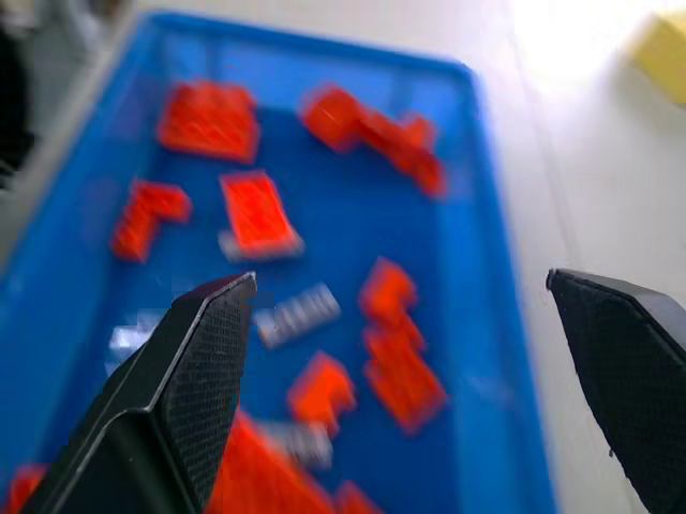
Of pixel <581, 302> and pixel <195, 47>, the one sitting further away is pixel <195, 47>.
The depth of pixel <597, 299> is eight centimetres.
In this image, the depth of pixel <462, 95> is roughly twenty-nine centimetres.
